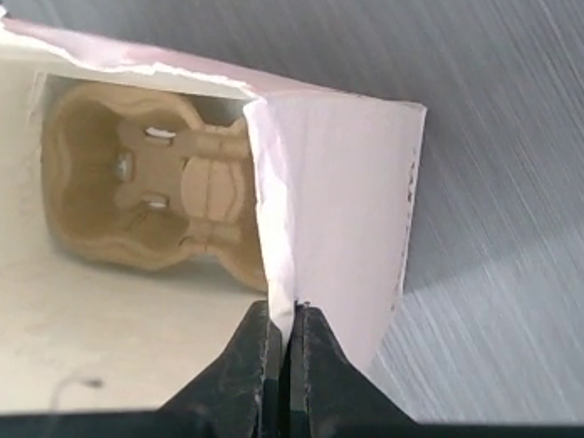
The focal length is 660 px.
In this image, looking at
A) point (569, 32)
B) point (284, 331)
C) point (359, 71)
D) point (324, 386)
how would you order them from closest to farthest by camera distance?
point (324, 386) → point (284, 331) → point (569, 32) → point (359, 71)

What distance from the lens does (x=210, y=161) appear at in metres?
0.35

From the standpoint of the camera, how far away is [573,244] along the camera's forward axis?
0.36 m

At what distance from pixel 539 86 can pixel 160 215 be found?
0.21 metres

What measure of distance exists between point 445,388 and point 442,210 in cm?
11.0

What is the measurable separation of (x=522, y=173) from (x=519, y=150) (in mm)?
13

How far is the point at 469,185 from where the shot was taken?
36.6cm

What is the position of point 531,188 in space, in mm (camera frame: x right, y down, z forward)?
(131, -16, 357)

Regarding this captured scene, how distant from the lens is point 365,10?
0.36 metres

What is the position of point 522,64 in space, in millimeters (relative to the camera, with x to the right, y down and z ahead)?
(122, -81, 346)

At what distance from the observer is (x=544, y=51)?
34.2 cm

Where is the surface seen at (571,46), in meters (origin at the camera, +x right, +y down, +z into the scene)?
(0.144, -0.089, 0.338)

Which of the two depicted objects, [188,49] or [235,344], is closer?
[235,344]

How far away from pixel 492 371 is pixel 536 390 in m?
0.03

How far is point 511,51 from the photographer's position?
0.35 m

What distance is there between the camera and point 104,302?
0.33m

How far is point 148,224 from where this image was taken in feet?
1.18

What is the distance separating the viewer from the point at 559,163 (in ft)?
1.15

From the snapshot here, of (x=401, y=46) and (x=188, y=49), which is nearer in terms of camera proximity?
(x=401, y=46)

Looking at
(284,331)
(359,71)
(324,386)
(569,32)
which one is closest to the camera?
(324,386)

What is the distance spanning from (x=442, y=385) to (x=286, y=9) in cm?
24.0

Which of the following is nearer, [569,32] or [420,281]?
[569,32]

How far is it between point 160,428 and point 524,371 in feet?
1.24
